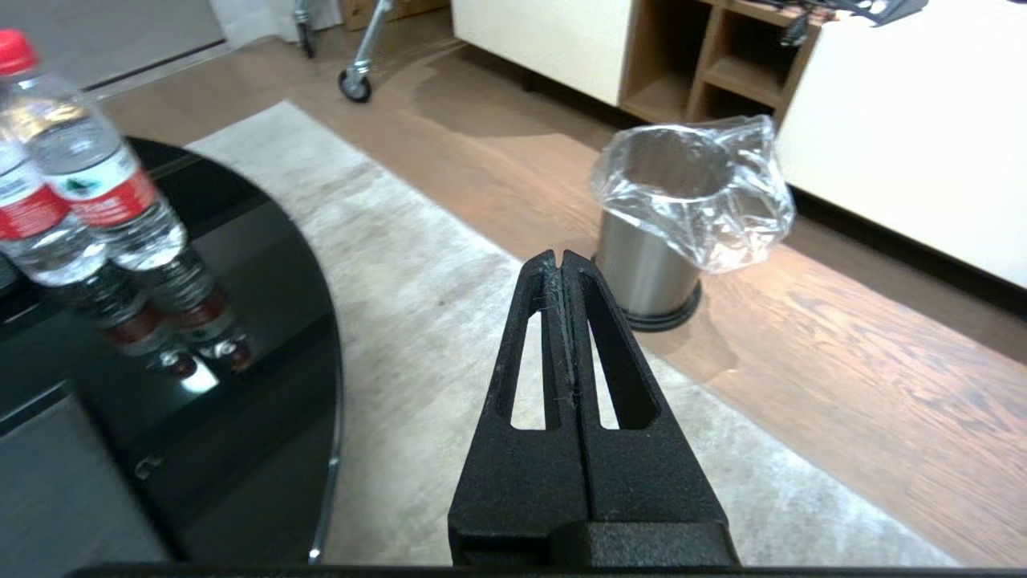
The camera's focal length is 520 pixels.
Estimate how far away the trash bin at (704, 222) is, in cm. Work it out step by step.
Physical size ≈ 30.9 cm
Opposite edges: (600, 233), (793, 214)
Apparent size = √((793 − 600)² + (233 − 214)²) = 194 px
Depth = focal length × physical size / apparent size = 520 × 30.9 / 194 = 82.8 cm
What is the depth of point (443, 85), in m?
1.637
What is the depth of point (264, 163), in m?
1.378
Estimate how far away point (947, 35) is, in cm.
82.9
